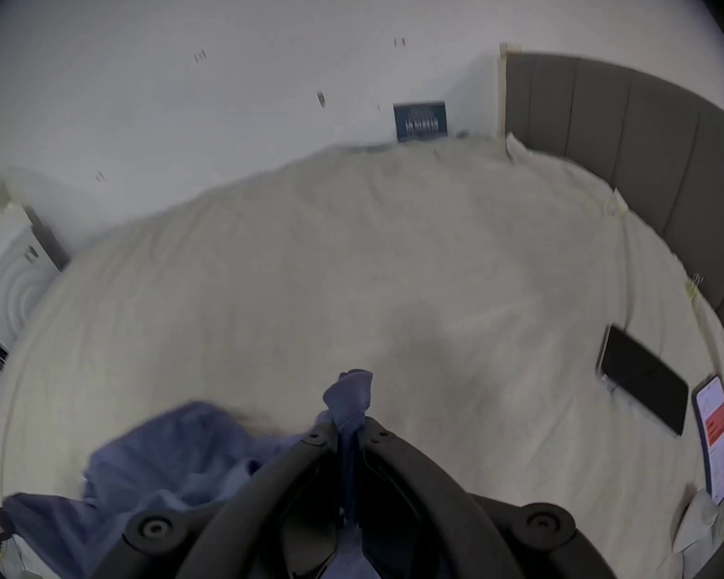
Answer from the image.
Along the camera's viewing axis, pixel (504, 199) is 38.9 cm out.
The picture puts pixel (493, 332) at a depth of 23.4 cm.
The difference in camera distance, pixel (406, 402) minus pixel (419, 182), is -26.9 cm.
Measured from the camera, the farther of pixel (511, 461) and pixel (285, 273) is pixel (285, 273).
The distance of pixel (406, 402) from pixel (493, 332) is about 10.8 cm.
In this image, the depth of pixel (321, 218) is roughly 43.3 cm.
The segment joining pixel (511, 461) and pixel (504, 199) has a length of 38.6 cm.
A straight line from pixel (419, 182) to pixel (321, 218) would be 20.1 cm long.
